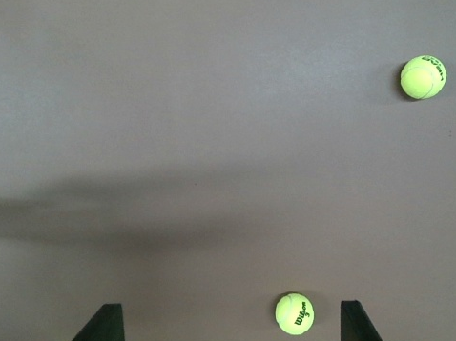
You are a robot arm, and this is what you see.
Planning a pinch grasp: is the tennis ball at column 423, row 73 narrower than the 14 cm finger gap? yes
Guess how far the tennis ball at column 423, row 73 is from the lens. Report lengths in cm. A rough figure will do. about 57 cm
